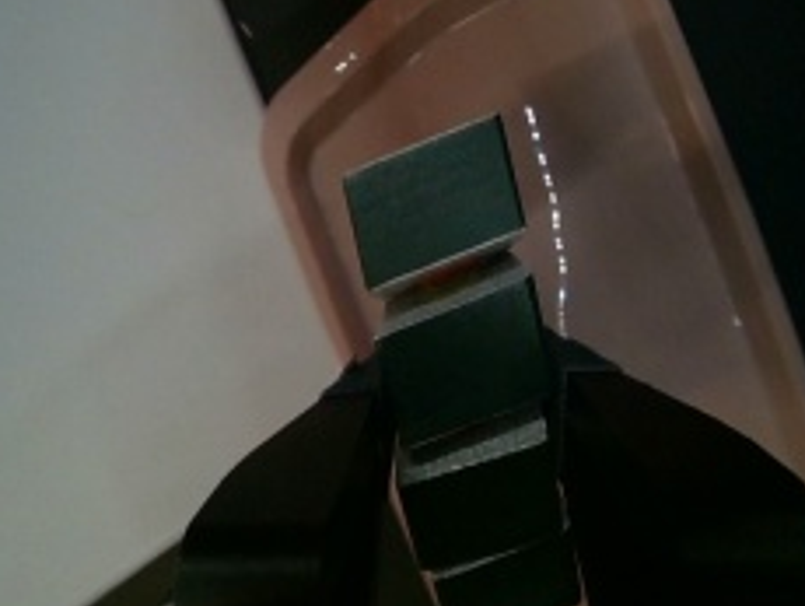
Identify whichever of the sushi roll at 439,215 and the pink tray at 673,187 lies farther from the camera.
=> the pink tray
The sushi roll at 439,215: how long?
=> around 3.2 cm
